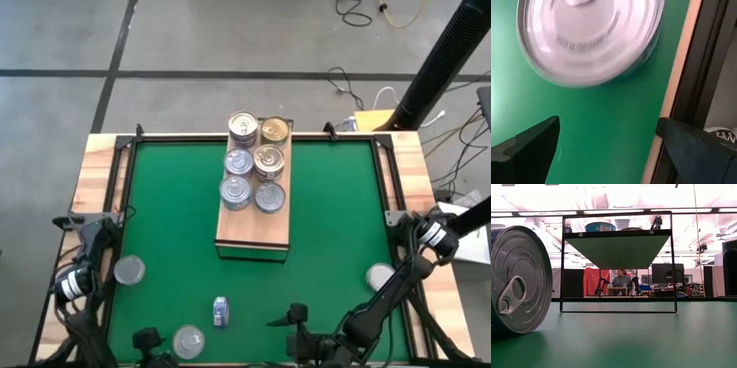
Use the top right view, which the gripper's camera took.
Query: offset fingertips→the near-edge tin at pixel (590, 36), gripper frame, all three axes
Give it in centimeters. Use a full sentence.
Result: The end effector reaches the near-edge tin at pixel (590, 36) with its fingertips after moving 1.3 cm to the left, 5.4 cm up and 1.2 cm back.
